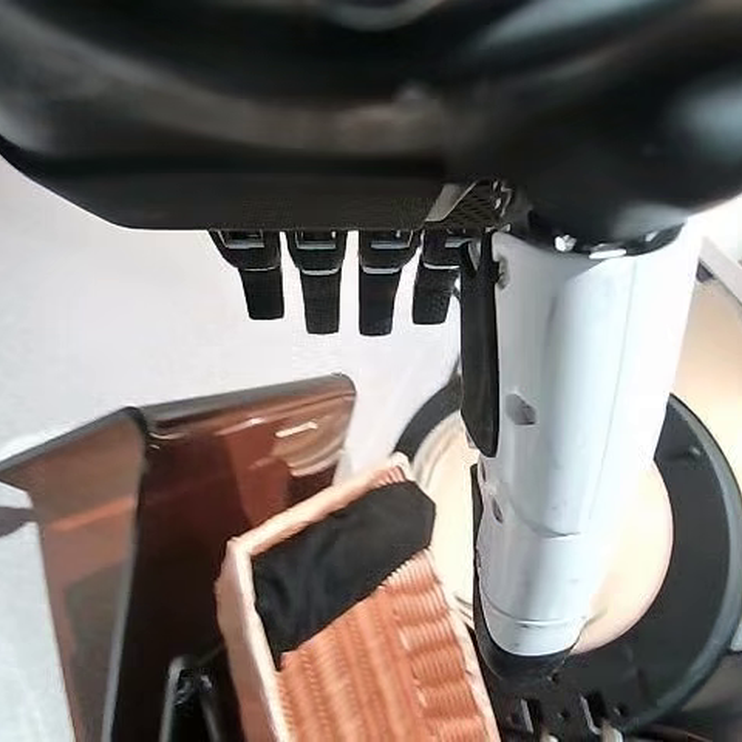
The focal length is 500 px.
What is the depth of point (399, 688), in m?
0.464
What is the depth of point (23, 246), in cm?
63.7
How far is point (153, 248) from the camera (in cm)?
79.3
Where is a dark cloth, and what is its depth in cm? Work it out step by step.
Pixel: (330, 565)
Edges: (309, 527), (365, 597)
Span in pixels = √((365 - 309)² + (597 - 527)²) = 90 px
Physical span ≈ 6.9 cm
Distance = focal length × physical span / span in pixels = 500 × 6.9 / 90 = 38.3 cm
